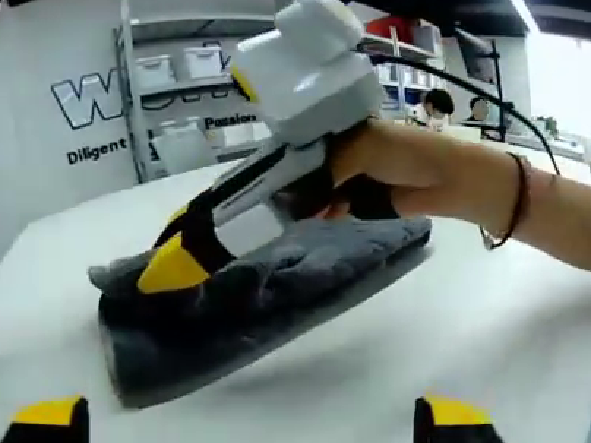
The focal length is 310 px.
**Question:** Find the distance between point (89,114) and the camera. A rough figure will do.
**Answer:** About 217 centimetres.

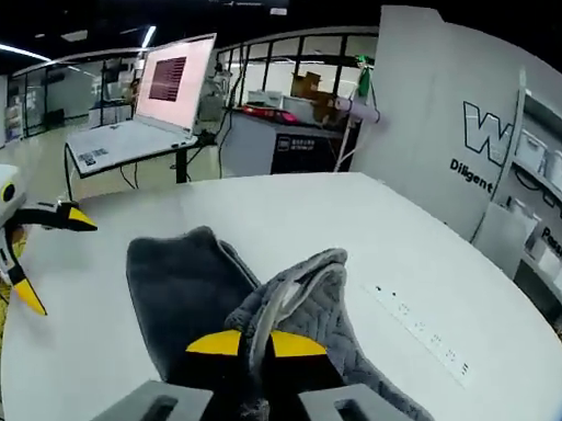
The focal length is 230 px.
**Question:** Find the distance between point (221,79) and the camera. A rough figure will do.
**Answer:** About 367 centimetres.

